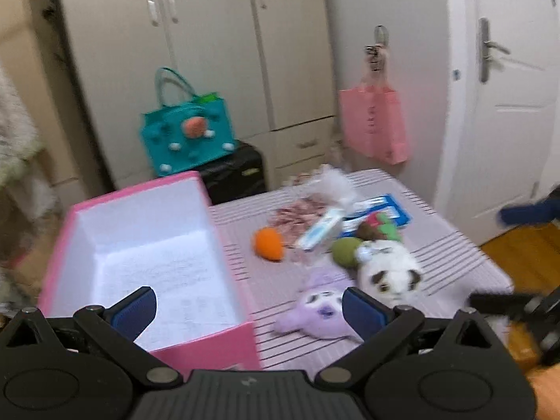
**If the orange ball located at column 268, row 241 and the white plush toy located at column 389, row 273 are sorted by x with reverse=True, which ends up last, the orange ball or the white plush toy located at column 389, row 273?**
The orange ball

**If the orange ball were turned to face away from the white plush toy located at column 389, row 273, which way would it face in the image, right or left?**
Left

